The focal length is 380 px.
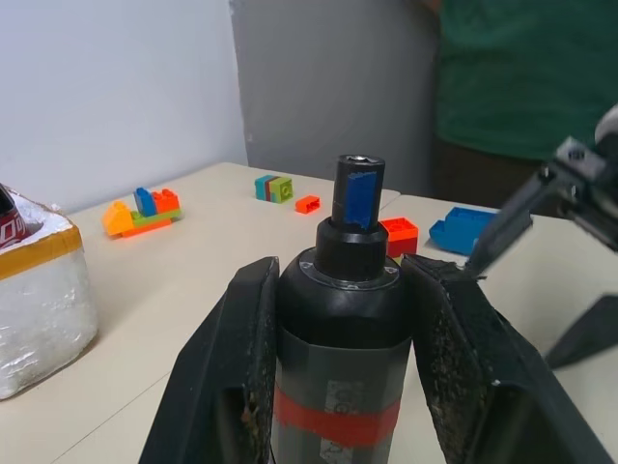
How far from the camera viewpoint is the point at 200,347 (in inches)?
2.63

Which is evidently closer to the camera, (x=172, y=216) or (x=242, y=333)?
(x=242, y=333)

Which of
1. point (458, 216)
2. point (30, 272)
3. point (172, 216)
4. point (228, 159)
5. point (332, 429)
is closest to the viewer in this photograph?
point (332, 429)

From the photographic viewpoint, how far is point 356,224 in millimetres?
82

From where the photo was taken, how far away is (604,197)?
0.528 feet

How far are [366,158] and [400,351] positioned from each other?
4.4 centimetres

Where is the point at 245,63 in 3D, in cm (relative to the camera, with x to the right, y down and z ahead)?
(-13.2, -35.4, 78.5)

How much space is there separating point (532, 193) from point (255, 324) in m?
0.156

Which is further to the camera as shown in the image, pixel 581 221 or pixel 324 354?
pixel 581 221

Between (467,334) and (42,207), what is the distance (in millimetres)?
327

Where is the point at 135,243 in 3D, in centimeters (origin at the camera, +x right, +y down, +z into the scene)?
(-21.3, 1.1, 46.5)

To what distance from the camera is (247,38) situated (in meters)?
0.758

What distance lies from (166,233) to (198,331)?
44.8 cm

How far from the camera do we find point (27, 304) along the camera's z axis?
0.240 meters

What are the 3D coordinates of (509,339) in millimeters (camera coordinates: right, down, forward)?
(33, 18, 63)

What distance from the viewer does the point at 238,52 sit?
0.782m

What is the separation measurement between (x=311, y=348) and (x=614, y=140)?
0.165 m

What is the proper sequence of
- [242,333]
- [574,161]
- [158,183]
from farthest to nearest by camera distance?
[158,183]
[574,161]
[242,333]

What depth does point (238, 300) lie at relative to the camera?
2.93 inches

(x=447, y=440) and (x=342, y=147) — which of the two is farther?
(x=342, y=147)

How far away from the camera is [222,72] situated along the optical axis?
2.505ft

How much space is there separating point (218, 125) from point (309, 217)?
1.274 ft

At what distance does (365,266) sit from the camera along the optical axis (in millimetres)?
83
